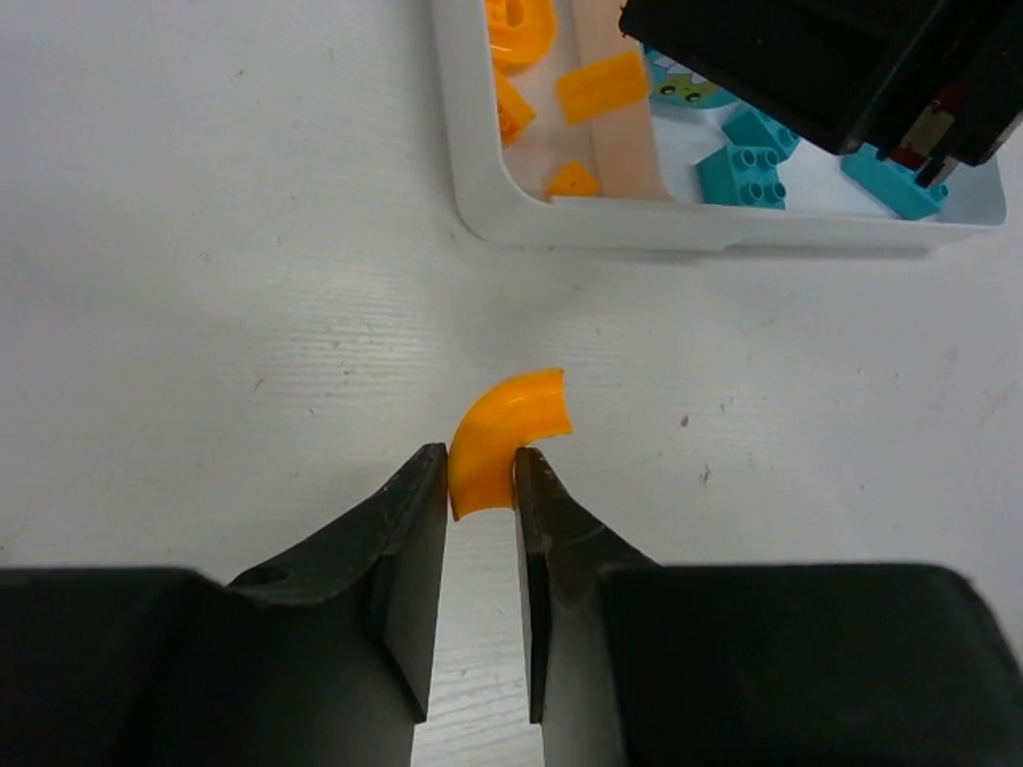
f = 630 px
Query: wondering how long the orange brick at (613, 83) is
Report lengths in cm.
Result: Approximately 3.2cm.
